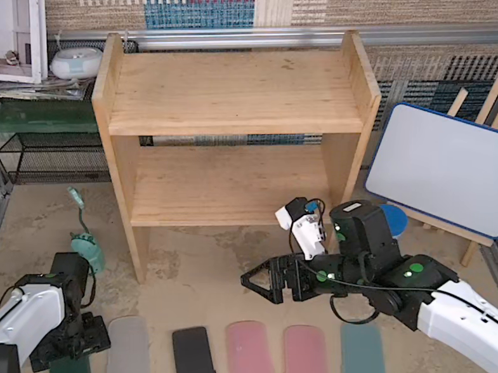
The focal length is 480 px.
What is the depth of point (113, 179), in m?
0.782
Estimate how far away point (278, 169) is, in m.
0.953
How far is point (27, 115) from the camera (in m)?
1.002
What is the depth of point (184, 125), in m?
0.705
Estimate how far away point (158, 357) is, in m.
0.927
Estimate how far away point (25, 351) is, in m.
0.554
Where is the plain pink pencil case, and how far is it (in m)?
(306, 370), 0.910 m
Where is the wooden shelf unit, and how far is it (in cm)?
(190, 137), 119.1 cm
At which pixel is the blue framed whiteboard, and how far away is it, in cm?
(419, 147), 96.9 cm
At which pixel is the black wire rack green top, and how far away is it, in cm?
(33, 139), 116.5 cm
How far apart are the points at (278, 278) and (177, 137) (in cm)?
61.7
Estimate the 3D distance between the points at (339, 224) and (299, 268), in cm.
9.4
